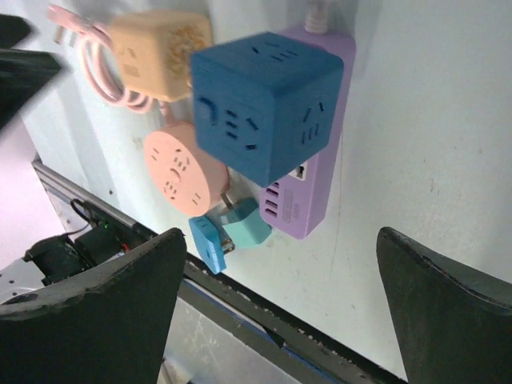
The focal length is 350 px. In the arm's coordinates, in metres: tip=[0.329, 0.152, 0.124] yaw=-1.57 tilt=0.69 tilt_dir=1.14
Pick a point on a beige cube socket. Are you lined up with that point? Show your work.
Beige cube socket: at (159, 35)
Going straight down, the gripper lands at: (391, 134)
Offset right in the picture ~ -0.153 m
Offset up in the picture ~ 0.053 m
Picture right, in the arm's axes = (cos(yaw), sin(yaw)) = (cos(-1.57), sin(-1.57)) = (0.001, -1.000)
Picture up, in the arm's axes = (-sin(yaw), cos(yaw)) = (1.000, 0.001)
Move = offset right * picture right + offset up * picture up = -0.153 * (0.001, -1.000) + 0.053 * (1.000, 0.001) = (0.053, 0.153) m
Goal = tip + move = (0.329, 0.152) + (0.053, 0.153) = (0.382, 0.305) m
Length of the move = sqrt(0.053**2 + 0.153**2) = 0.162 m
Lined up (within 0.02 m)? 0.162 >= 0.02, so no
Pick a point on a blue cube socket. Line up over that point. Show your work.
Blue cube socket: at (265, 78)
Going straight down, the gripper lands at: (391, 134)
Offset right in the picture ~ -0.032 m
Offset up in the picture ~ 0.053 m
Picture right, in the arm's axes = (cos(yaw), sin(yaw)) = (cos(-1.57), sin(-1.57)) = (0.001, -1.000)
Picture up, in the arm's axes = (-sin(yaw), cos(yaw)) = (1.000, 0.001)
Move = offset right * picture right + offset up * picture up = -0.032 * (0.001, -1.000) + 0.053 * (1.000, 0.001) = (0.053, 0.032) m
Goal = tip + move = (0.329, 0.152) + (0.053, 0.032) = (0.382, 0.184) m
Length of the move = sqrt(0.053**2 + 0.032**2) = 0.062 m
Lined up already (within 0.02 m)? 0.062 >= 0.02, so no
